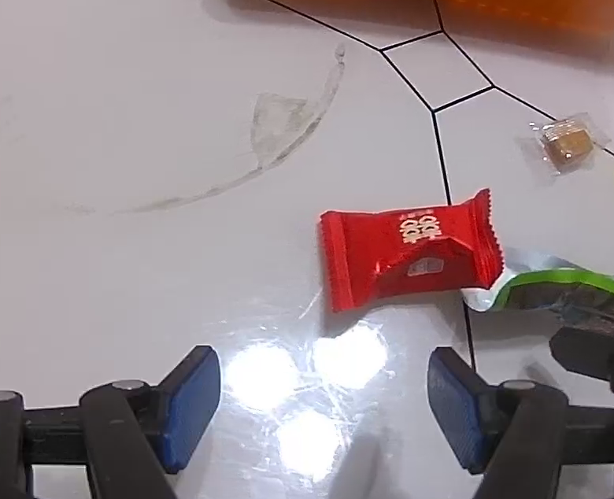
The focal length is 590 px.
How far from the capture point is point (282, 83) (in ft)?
0.890

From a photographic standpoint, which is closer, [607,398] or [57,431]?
[57,431]

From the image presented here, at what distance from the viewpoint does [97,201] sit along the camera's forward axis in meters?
0.230

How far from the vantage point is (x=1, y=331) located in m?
0.200

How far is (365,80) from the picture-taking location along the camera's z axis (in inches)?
11.01

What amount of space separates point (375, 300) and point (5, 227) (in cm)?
15.4

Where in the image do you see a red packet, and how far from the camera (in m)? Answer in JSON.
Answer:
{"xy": [407, 257], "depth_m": 0.206}

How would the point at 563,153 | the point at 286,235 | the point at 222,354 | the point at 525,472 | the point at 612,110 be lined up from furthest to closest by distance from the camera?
the point at 612,110 → the point at 563,153 → the point at 286,235 → the point at 222,354 → the point at 525,472

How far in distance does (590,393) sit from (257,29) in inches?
9.26

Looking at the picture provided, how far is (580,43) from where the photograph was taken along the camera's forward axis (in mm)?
324

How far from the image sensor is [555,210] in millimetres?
261

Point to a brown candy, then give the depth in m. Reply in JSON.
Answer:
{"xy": [564, 139], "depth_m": 0.265}

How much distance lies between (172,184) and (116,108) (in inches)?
1.97

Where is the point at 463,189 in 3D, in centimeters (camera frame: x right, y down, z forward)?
(7.1, -2.7, 25.9)

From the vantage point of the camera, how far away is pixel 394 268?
207mm

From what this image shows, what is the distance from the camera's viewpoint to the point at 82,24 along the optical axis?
0.273m

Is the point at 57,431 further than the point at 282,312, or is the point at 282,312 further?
the point at 282,312

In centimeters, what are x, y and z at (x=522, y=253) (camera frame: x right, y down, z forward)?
(9.3, 0.3, 24.3)

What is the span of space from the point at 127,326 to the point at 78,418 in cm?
12.0
